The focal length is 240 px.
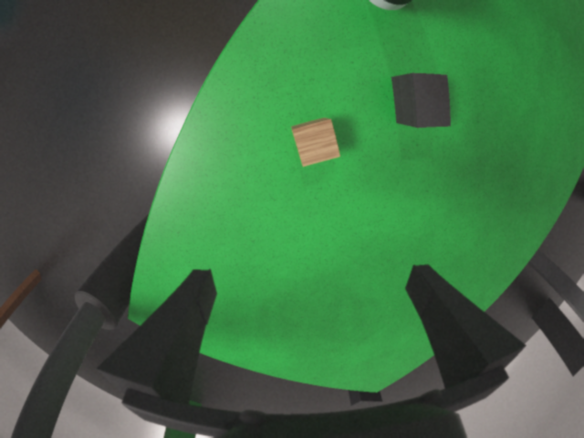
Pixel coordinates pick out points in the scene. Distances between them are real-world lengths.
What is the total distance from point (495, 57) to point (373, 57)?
6.35 inches

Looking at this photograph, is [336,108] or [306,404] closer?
[336,108]

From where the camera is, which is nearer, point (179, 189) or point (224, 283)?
point (179, 189)

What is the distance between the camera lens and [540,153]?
0.651ft

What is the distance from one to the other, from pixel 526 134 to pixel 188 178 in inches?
16.15

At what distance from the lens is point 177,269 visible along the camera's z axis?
25.7 cm

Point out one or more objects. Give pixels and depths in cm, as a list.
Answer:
- block (422, 99): 14.6 cm
- cube (316, 140): 17.0 cm

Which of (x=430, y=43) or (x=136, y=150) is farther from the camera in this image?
(x=136, y=150)

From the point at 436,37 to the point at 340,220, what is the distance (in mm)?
212

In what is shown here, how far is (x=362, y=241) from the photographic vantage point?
0.809ft

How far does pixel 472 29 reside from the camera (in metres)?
0.140

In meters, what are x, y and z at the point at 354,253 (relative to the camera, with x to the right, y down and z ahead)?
(0.068, 0.037, 0.253)

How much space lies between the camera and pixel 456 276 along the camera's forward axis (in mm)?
283

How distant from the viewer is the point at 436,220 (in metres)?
0.239

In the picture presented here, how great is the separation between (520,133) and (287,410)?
2820mm

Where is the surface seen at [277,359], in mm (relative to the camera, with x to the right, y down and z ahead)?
(-23, 231, 347)

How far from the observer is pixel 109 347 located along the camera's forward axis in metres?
1.468

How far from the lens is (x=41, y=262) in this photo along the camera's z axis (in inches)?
41.19
